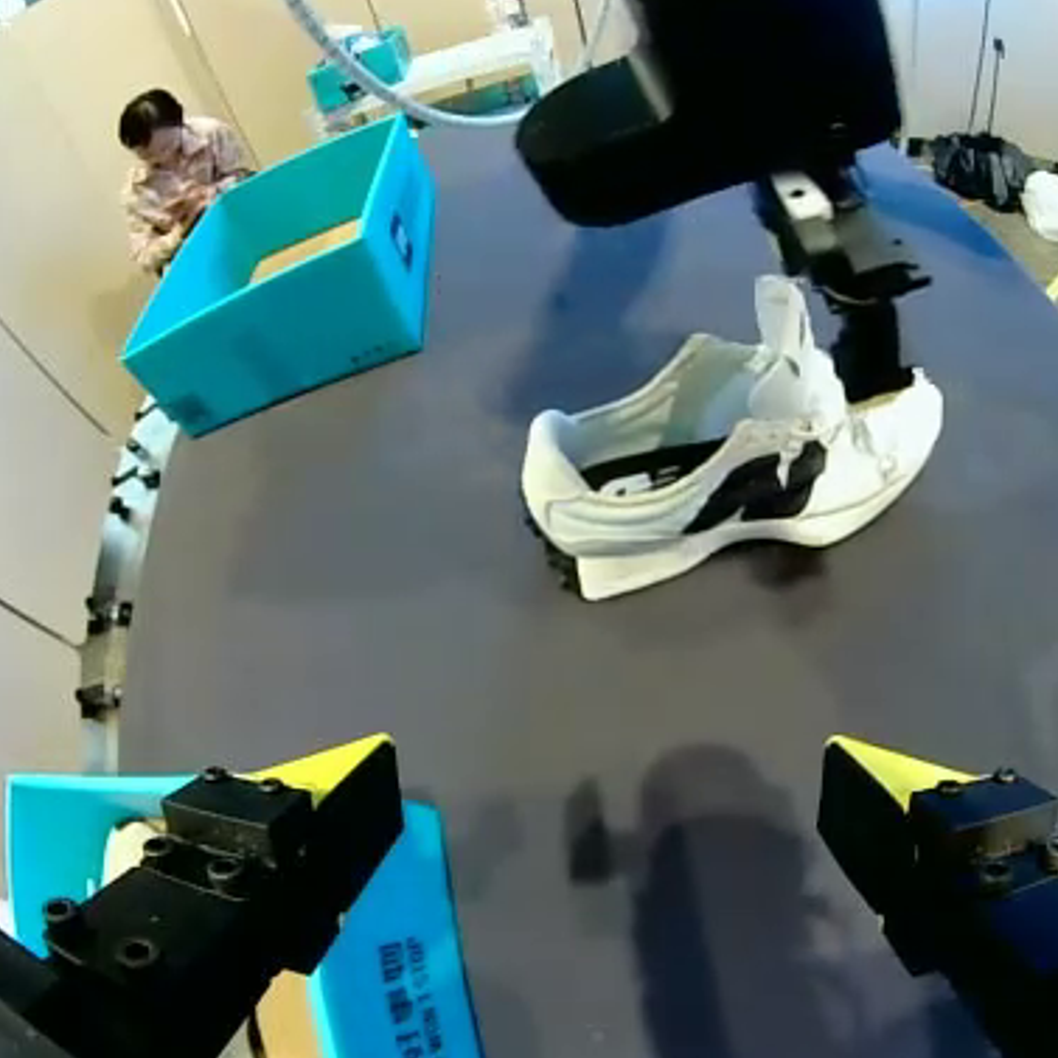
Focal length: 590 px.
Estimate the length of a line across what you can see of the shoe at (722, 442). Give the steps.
Physical span ≈ 13.0 cm
Opposite edges: (672, 360), (782, 539)
Span in the image = √((782 − 672)² + (539 − 360)²) = 210 px
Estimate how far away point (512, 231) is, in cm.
62.6
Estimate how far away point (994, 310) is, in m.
0.464
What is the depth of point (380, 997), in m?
0.188
